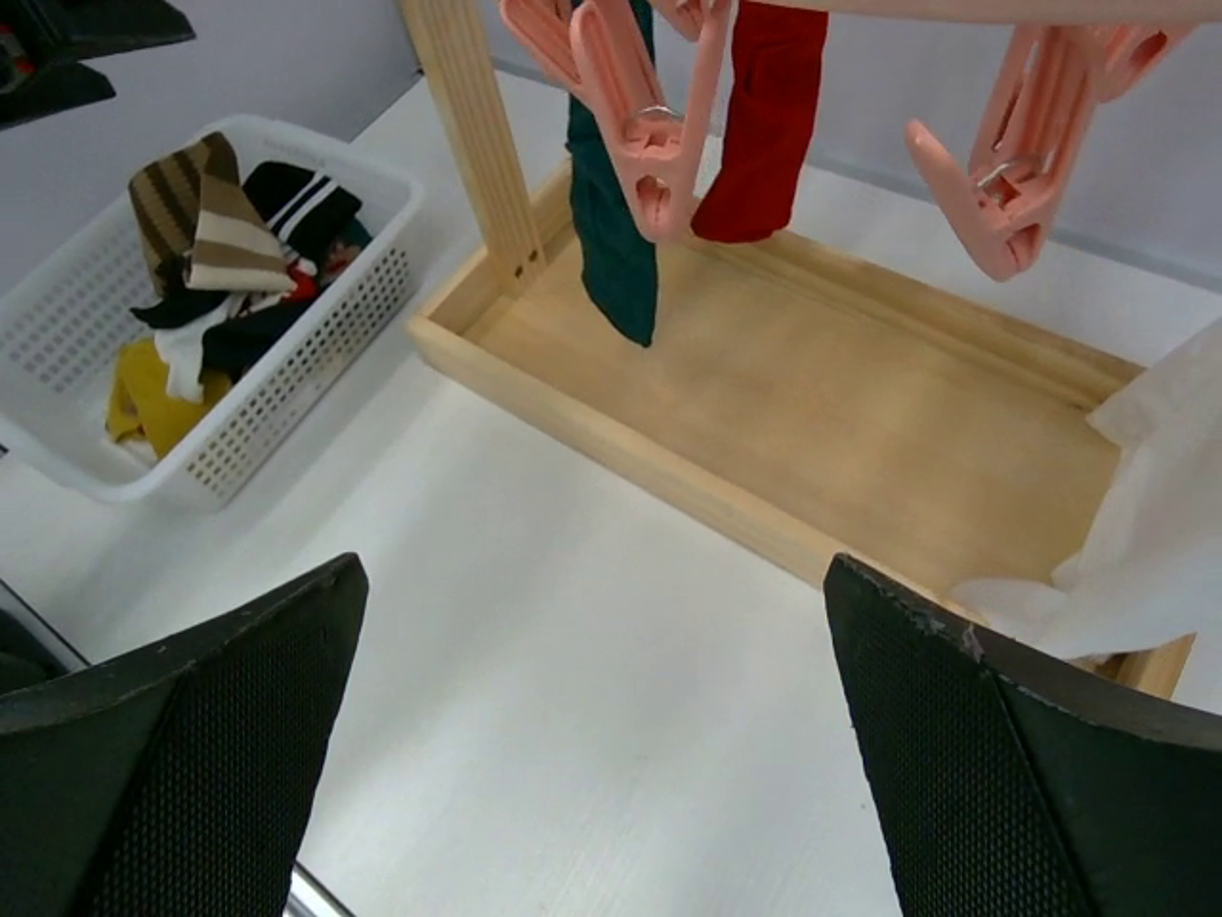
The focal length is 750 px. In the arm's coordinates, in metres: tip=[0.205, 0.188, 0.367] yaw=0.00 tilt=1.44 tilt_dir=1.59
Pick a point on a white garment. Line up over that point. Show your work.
White garment: pixel (1142, 583)
Going straight down, the gripper lands at: (676, 815)
Offset right in the picture ≈ 0.204 m
Offset up in the picture ≈ 0.060 m
Picture right, in the arm's axes = (cos(yaw), sin(yaw)) = (cos(0.00), sin(0.00)) = (1.000, 0.000)
Picture up, in the arm's axes = (-sin(yaw), cos(yaw)) = (0.000, 1.000)
Move = offset right × picture right + offset up × picture up = 0.204 × (1.000, 0.000) + 0.060 × (0.000, 1.000) = (0.204, 0.060) m
New position = tip + move = (0.205, 0.188) + (0.204, 0.060) = (0.409, 0.248) m
Distance to move = √(0.204² + 0.060²) = 0.213 m
Lined up to begin with (within 0.02 m)? 0.213 ≥ 0.02, so no
